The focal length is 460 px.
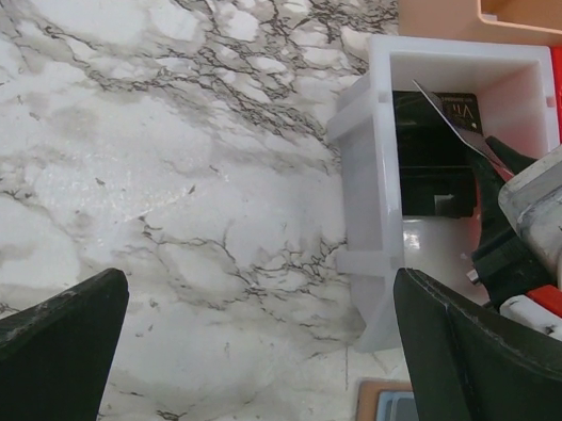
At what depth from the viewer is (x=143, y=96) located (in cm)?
29.3

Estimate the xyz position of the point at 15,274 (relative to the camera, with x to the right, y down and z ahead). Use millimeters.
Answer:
(-154, 37, 266)

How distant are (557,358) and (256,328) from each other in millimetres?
237

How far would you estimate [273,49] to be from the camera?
31.8 centimetres

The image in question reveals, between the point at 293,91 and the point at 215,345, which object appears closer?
the point at 215,345

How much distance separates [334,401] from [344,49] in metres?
0.245

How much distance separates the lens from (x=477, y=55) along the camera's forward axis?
265 mm

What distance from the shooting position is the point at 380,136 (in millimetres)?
246

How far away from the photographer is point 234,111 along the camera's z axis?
30.7 centimetres

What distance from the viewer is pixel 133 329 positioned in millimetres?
279

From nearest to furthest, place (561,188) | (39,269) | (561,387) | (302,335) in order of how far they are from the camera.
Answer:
(561,387)
(561,188)
(39,269)
(302,335)

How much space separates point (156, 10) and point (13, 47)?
0.089m

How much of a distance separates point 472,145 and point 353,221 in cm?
8.8

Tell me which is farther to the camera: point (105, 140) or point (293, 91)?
point (293, 91)

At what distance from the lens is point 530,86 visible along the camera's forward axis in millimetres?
283

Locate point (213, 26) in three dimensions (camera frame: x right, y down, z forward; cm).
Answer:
(-4.5, -12.2, 30.9)

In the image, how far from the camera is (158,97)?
29.6 centimetres

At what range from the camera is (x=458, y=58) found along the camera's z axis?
264 mm

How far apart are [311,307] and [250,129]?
12.6 cm

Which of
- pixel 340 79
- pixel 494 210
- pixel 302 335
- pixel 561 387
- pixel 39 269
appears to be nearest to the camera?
pixel 561 387

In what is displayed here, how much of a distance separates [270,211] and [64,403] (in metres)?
0.212

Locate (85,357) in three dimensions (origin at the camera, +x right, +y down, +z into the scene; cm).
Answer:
(-4.9, 3.7, 11.5)

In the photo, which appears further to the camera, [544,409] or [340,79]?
[340,79]
